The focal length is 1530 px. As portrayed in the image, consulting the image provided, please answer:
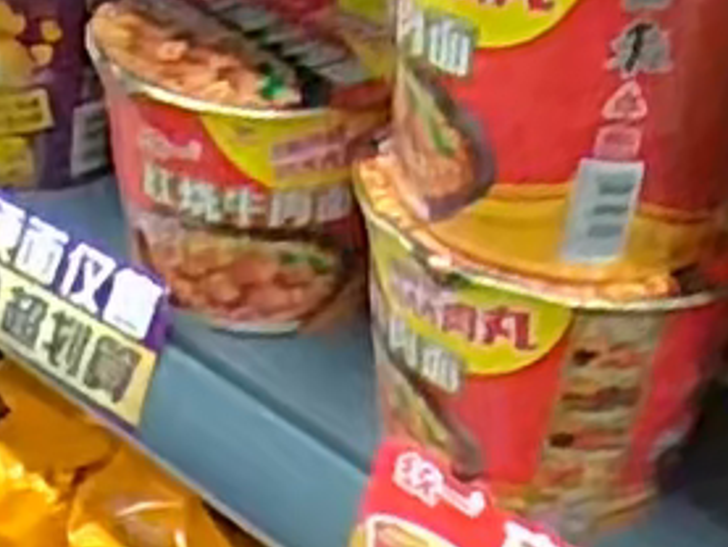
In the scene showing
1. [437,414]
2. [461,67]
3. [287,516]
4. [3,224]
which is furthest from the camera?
[3,224]

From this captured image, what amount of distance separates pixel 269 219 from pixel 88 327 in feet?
0.327

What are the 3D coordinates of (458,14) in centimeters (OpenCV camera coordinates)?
(2.5, -6.9, 41.6)

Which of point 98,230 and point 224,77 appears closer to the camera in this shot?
point 224,77

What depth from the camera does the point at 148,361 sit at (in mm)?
585

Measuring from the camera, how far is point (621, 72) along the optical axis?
0.404 meters

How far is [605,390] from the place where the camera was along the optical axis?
466mm

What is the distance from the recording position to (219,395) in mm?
573

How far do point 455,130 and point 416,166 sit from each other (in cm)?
2.2

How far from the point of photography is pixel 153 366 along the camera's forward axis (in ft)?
1.914

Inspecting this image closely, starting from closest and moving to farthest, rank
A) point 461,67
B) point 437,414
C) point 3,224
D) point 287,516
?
1. point 461,67
2. point 437,414
3. point 287,516
4. point 3,224

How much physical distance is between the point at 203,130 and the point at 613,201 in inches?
6.40

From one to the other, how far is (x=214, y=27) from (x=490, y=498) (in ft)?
0.687

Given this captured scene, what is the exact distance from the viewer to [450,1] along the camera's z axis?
1.364ft

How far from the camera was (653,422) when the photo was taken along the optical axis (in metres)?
0.479

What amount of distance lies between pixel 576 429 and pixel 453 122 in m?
0.106

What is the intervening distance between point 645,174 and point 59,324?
27.6cm

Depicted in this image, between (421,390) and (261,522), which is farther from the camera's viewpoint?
(261,522)

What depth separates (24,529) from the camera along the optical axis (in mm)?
721

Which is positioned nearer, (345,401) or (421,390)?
(421,390)

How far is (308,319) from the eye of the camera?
1.924 feet

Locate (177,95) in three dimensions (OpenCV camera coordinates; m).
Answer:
(-0.064, -0.061, 0.526)

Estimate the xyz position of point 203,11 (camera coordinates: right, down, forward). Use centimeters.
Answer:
(-6.2, -10.1, 58.9)
